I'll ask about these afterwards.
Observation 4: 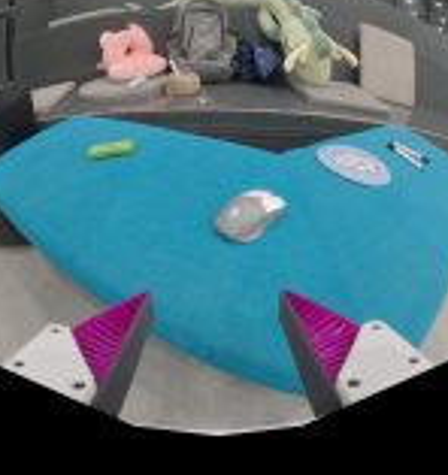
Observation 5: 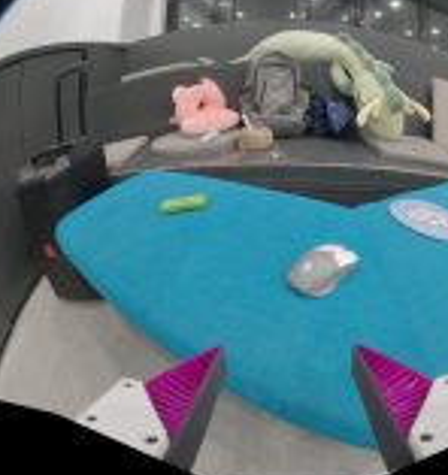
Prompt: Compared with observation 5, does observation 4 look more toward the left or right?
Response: Right.

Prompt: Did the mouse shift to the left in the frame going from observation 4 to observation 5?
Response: No.

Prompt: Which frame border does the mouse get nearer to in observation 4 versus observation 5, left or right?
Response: Left.

